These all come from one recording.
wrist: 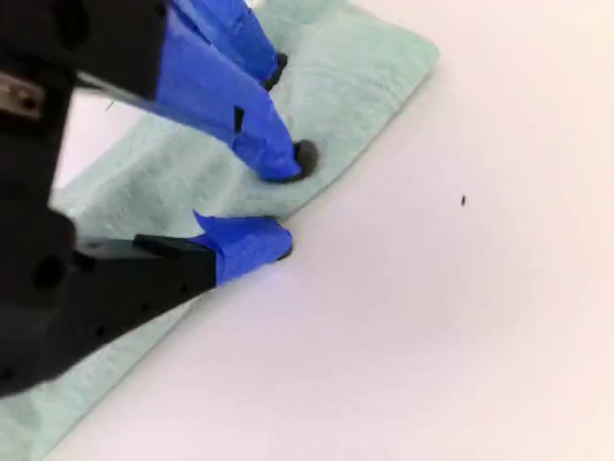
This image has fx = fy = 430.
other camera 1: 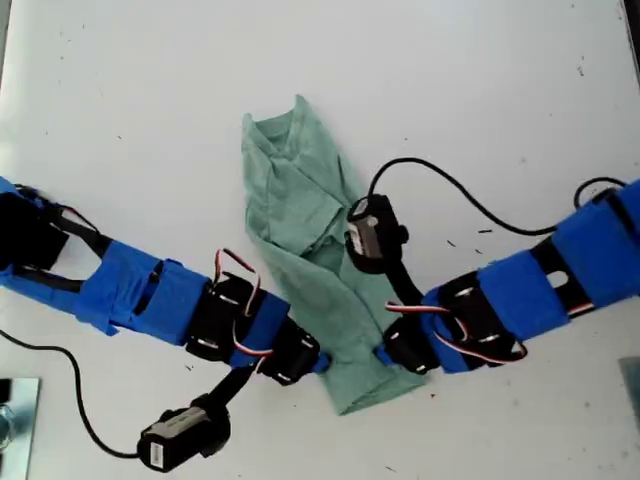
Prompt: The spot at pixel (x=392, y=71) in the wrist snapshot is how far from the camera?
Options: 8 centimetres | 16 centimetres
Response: 16 centimetres

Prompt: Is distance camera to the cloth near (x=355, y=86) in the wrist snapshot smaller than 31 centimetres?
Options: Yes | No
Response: Yes

